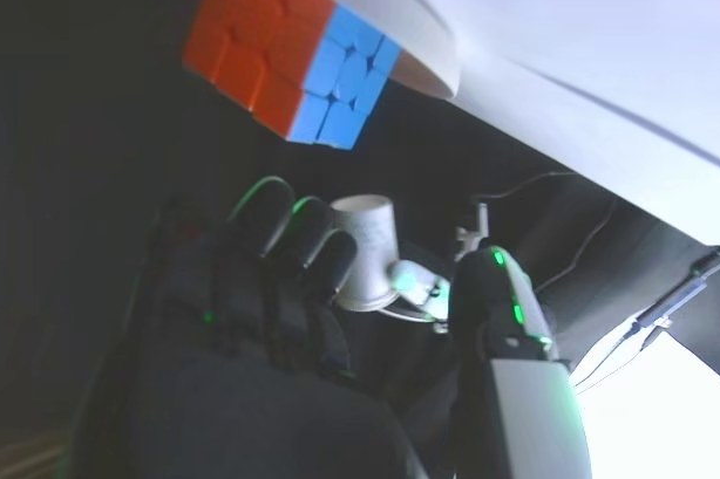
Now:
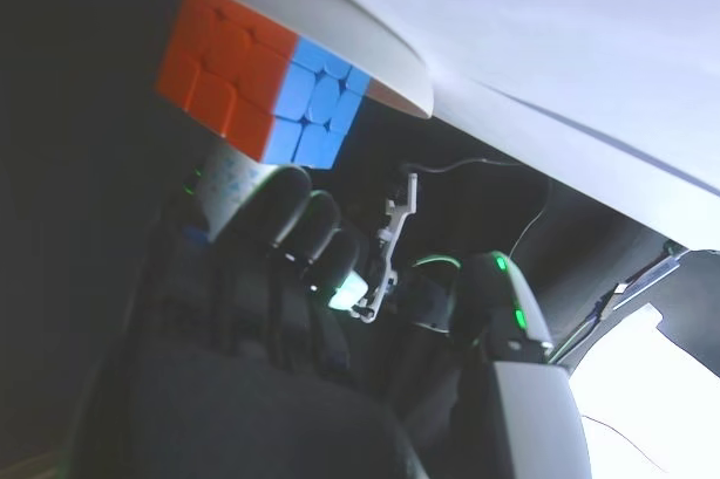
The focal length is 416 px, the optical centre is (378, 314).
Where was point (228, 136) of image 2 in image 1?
[255, 109]
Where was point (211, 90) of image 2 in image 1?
[240, 62]
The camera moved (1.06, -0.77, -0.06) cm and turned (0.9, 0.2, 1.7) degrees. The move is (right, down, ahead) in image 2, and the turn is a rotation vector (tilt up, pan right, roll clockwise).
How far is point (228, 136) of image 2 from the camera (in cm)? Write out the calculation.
Match in image 1: (255, 109)
Lens distortion: too large to triangulate
Depth: about 20.7 cm
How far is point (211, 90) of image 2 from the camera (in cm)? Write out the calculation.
Match in image 1: (240, 62)
Lens distortion: too large to triangulate
Depth: about 20.0 cm
